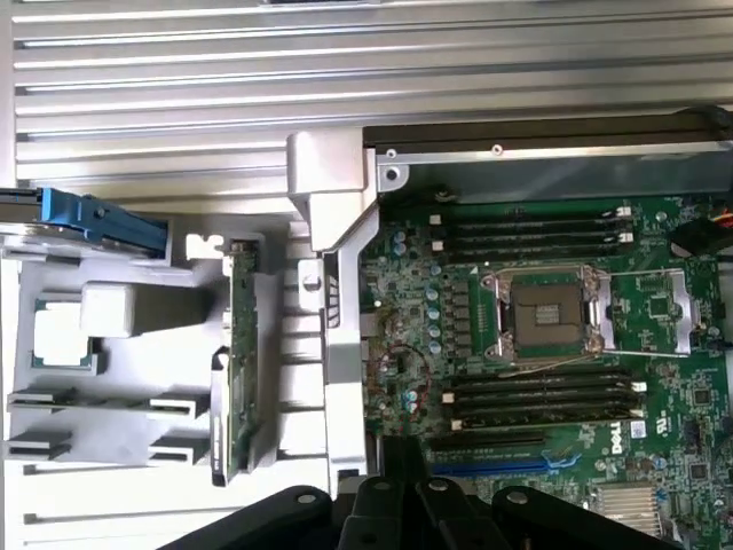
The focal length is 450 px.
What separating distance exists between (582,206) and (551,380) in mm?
140

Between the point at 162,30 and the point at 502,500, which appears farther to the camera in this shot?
the point at 162,30

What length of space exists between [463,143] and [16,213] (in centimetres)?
22.4

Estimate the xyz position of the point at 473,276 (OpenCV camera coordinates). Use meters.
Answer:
(0.086, -0.003, 0.358)

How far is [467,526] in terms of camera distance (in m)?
0.09

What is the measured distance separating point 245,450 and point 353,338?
16.1cm

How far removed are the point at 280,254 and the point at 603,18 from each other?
0.35 meters

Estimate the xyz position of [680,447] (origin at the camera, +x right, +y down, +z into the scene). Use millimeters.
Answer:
(250, 133, 354)

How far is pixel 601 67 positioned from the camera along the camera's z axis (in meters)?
0.39

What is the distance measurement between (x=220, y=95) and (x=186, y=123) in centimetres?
3.8

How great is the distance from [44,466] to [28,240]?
0.755 ft

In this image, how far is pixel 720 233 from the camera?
0.22m

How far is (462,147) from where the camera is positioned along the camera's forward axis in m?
0.21

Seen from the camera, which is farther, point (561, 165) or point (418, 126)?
point (561, 165)

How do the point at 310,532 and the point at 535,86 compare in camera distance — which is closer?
the point at 310,532

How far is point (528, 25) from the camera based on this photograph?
15.47 inches

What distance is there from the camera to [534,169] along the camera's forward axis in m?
0.25

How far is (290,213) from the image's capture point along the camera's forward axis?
14.97 inches

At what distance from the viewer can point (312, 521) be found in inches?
3.79

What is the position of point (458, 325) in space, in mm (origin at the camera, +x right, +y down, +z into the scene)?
(72, 36, 351)

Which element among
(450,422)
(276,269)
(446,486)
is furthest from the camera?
(276,269)

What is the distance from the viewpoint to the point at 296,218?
38.0 centimetres

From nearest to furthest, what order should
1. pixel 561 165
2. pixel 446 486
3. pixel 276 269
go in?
pixel 446 486, pixel 561 165, pixel 276 269
